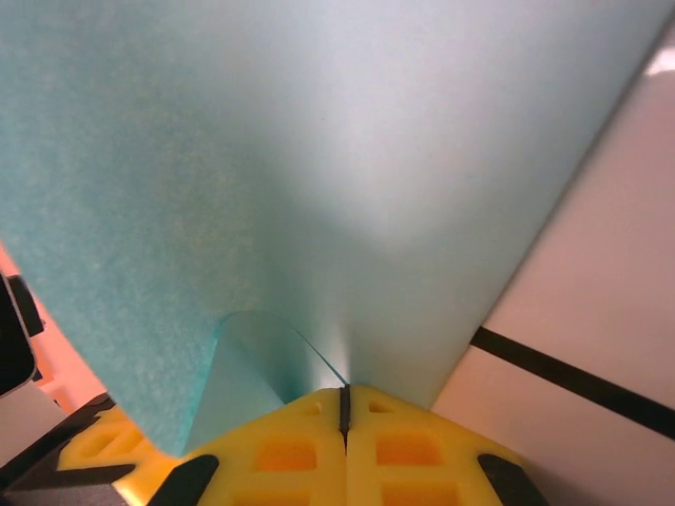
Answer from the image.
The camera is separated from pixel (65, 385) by 627 millimeters.
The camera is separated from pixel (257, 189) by 82 millimeters.
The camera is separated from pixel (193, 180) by 84 millimeters.
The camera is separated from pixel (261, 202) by 83 millimeters.
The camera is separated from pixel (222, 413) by 107 millimeters.
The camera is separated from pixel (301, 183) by 76 millimeters.
